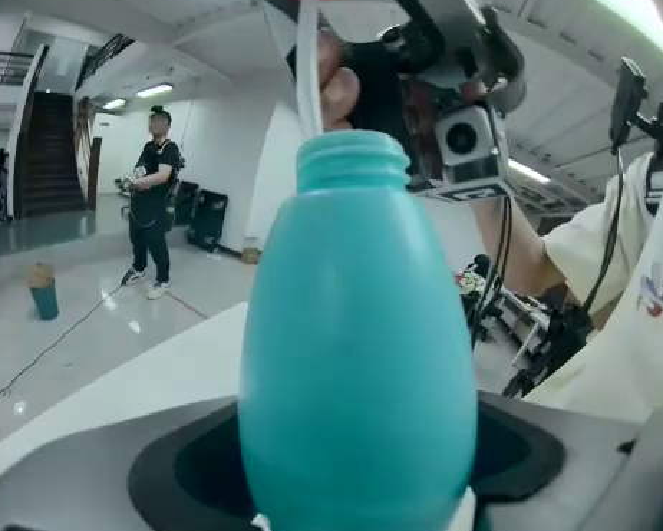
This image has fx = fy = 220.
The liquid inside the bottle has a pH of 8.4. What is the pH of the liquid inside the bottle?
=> A pH of 8.4.
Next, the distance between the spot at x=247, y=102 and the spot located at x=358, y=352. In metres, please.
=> 4.00 metres
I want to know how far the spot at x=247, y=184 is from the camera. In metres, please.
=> 3.12 metres
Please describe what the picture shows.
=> The picture shows a bottle close to the camera, with a hand and a camera-equipped device above it, in a bright indoor space with a staircase and a person standing in the background.
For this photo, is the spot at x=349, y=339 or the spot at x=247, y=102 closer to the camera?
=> the spot at x=349, y=339
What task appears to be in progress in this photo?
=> A bottle with an open neck appears to be being handled with a hand-held device.
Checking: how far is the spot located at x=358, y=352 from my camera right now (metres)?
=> 0.08 metres
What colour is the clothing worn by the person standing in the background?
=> The person standing in the background is wearing dark clothing.
